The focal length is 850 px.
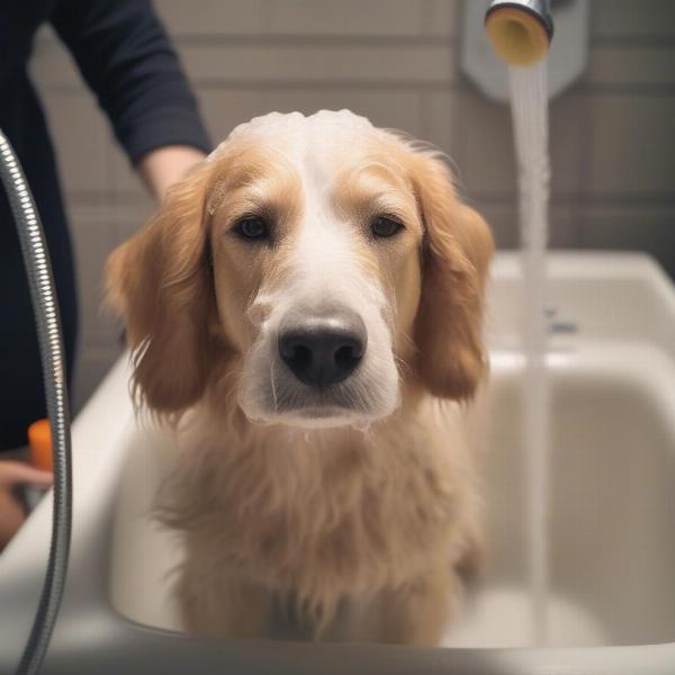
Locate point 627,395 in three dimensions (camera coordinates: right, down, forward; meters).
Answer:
(0.38, 0.08, 1.12)

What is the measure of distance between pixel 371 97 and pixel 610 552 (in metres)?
0.76

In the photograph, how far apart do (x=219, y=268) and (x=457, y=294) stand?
200 mm

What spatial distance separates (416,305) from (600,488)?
0.54m

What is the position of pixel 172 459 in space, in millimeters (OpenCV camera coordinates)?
(-164, 122, 852)

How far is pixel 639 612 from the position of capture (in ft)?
3.28

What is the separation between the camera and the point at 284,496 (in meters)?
0.77

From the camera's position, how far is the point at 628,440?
1.10 metres

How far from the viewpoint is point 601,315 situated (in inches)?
48.9

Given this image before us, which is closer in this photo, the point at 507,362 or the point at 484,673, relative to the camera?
the point at 484,673

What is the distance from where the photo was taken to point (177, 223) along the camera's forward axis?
70 centimetres

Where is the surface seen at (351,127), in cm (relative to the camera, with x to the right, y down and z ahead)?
(1, -17, 67)

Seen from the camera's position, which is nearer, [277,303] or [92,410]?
[277,303]

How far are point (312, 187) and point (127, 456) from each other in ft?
1.19

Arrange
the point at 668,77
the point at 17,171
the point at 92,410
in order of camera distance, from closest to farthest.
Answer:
the point at 17,171, the point at 92,410, the point at 668,77

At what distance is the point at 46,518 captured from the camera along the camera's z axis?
0.68m

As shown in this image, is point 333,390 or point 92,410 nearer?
point 333,390

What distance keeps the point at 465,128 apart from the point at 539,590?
71cm

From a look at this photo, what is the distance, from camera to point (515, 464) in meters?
1.12

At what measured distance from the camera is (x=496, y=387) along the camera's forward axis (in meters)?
1.12

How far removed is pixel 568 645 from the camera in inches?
39.8

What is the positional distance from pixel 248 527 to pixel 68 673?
247 mm

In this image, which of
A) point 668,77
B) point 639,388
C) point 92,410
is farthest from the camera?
point 668,77
